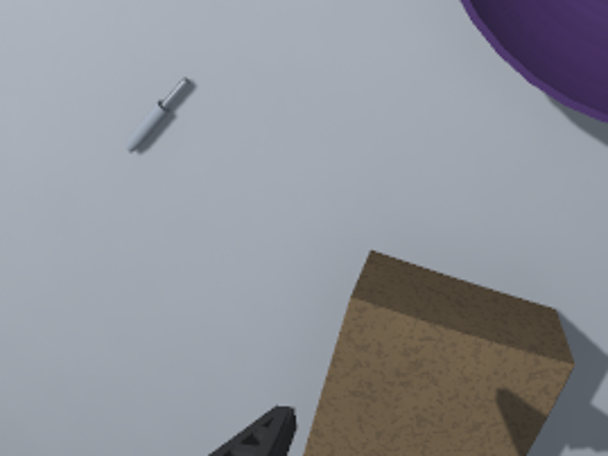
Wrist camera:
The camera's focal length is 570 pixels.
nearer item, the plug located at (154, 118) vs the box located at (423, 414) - the box
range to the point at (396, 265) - 251 mm
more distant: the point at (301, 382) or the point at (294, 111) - the point at (301, 382)
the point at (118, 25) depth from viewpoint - 261 mm
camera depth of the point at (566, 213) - 231 mm
